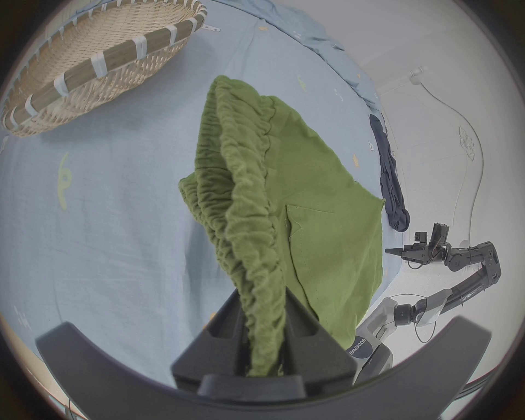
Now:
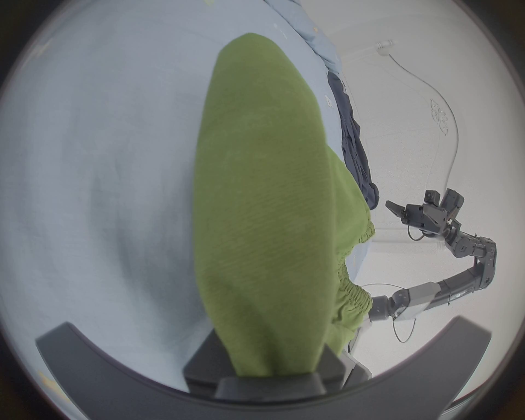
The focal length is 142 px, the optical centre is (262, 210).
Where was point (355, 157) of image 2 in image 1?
[390, 189]
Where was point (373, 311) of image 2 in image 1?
[397, 316]
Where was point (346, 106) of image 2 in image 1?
[384, 145]
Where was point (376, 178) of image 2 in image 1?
[411, 204]
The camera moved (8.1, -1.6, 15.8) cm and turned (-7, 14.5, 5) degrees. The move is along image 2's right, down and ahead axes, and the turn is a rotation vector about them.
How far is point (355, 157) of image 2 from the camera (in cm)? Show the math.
In image 1: (390, 189)
Lens distortion: too large to triangulate
Depth ≈ 39.7 cm
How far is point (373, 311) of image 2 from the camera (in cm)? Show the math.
In image 1: (397, 316)
Lens distortion: too large to triangulate
Depth ≈ 30.8 cm
